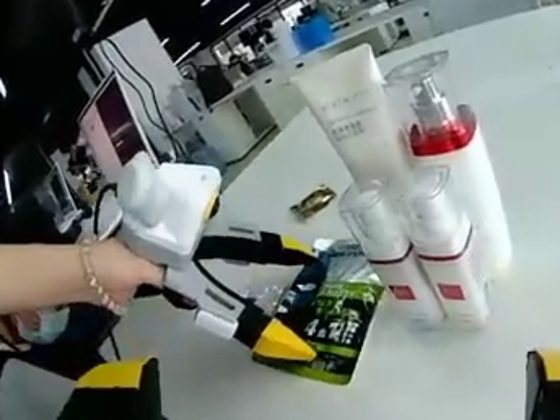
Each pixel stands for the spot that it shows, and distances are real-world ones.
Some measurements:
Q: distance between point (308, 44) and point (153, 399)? Roughly 118.3 inches in a straight line.
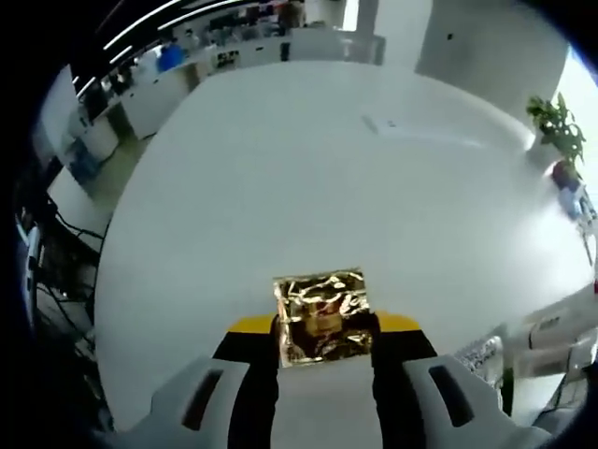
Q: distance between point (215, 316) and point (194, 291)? Roughly 1.2 inches in a straight line.
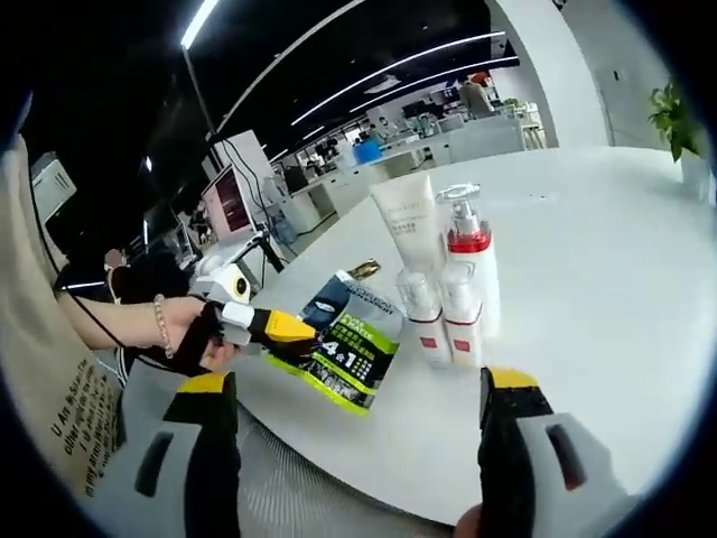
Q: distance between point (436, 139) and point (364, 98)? Roughly 123.1 inches in a straight line.
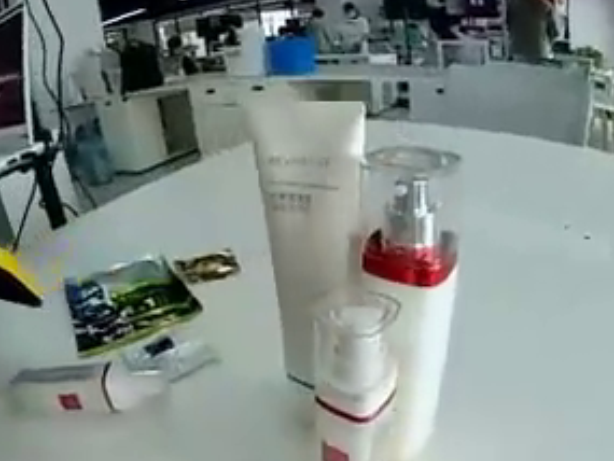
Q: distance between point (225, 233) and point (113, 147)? Roughly 130.4 inches in a straight line.
